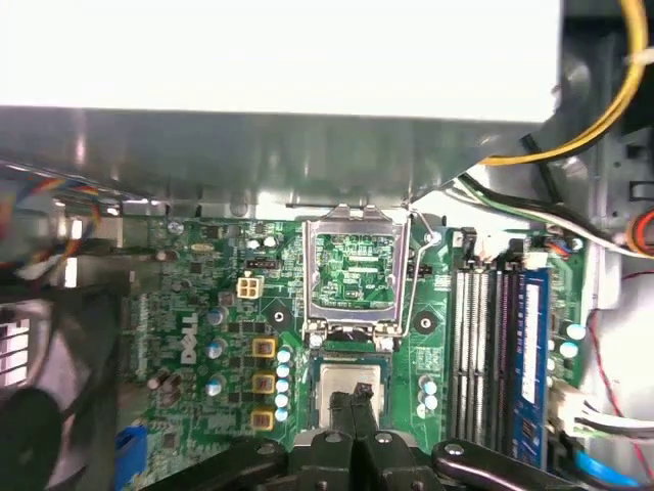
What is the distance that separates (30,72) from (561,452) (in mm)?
233

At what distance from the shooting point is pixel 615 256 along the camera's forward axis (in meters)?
0.21

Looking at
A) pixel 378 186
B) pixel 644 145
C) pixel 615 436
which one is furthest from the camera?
pixel 644 145

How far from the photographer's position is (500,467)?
0.10 m

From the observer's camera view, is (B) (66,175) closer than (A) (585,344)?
Yes

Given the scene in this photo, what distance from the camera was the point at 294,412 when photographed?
20.8 cm

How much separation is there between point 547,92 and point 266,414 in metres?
0.19

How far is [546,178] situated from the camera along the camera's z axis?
0.21 meters

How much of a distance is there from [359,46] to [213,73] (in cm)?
2.5

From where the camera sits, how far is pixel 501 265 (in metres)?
0.20

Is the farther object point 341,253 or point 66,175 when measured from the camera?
point 341,253

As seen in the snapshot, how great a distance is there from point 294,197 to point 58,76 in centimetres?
12.3

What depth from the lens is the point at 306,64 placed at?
0.220 ft

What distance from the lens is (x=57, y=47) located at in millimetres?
68

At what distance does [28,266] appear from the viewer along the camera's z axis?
14.9 centimetres

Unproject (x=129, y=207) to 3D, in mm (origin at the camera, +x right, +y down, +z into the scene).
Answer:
(-106, -24, 217)

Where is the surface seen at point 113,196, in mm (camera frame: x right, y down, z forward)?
(-107, -27, 203)

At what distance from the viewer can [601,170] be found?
21.1cm

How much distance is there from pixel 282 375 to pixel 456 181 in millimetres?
128

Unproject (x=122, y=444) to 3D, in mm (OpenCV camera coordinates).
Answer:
(-99, 94, 196)

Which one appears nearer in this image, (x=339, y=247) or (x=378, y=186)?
(x=378, y=186)

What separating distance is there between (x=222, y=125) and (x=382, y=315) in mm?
148

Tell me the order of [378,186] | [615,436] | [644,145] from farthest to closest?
[644,145], [615,436], [378,186]
